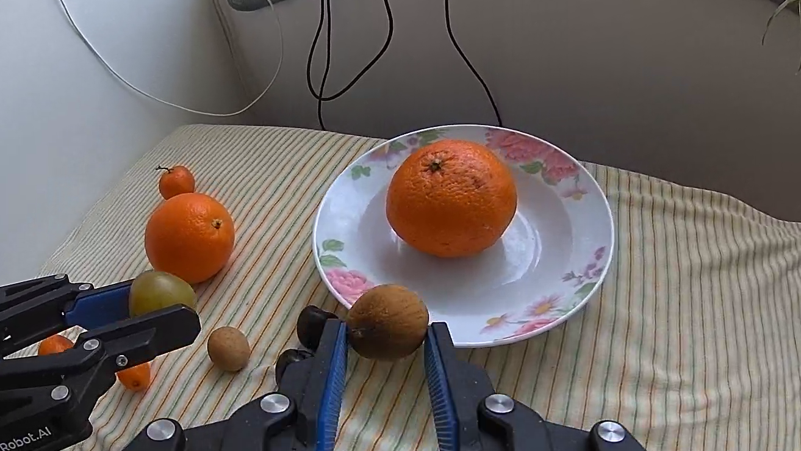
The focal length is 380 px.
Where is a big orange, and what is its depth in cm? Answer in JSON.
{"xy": [451, 200], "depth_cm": 18.6}
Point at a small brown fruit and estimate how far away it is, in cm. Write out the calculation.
Pixel: (387, 321)
Endpoints: (346, 322), (427, 322)
Apparent span = 427 - 346 = 81 px
Physical span ≈ 2.6 cm
Distance = focal length * physical span / apparent span = 380 * 2.6 / 81 = 12.2 cm
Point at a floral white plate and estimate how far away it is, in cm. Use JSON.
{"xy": [539, 274], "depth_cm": 19.8}
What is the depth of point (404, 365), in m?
0.190
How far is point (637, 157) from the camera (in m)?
0.371
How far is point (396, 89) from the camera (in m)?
0.457
